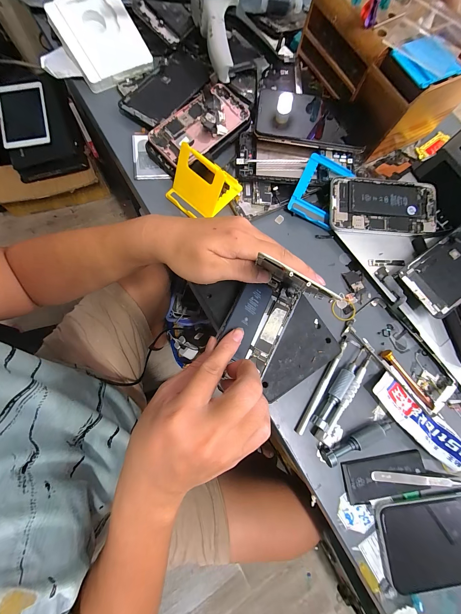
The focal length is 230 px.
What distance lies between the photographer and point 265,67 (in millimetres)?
333

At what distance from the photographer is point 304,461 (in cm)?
25.8

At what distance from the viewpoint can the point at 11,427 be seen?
0.218 meters

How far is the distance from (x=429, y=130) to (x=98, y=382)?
0.661m

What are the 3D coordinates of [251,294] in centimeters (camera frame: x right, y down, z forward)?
(2.4, -1.4, 26.1)

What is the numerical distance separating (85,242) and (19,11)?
1.368 meters

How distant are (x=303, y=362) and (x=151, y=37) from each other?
20.53 inches

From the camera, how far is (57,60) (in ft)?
1.100

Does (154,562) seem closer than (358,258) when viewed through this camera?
Yes

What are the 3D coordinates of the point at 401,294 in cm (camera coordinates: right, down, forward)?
(21.8, -1.5, 29.6)

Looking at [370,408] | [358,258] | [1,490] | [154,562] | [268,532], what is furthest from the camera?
[268,532]

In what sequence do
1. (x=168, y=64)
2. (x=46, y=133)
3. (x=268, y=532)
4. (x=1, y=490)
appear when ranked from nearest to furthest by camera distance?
(x=1, y=490)
(x=168, y=64)
(x=268, y=532)
(x=46, y=133)

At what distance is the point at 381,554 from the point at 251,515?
0.239m

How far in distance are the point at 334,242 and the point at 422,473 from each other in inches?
11.50

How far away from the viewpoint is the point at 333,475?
25.8 cm

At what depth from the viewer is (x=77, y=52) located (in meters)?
0.335

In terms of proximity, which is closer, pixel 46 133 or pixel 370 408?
pixel 370 408

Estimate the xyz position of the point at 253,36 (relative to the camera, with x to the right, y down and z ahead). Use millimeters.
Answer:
(34, -404, 347)

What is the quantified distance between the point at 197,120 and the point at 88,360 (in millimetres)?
452

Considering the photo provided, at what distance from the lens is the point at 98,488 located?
0.282 meters

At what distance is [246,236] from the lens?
221 mm

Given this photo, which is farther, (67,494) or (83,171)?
(83,171)

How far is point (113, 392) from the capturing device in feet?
1.323
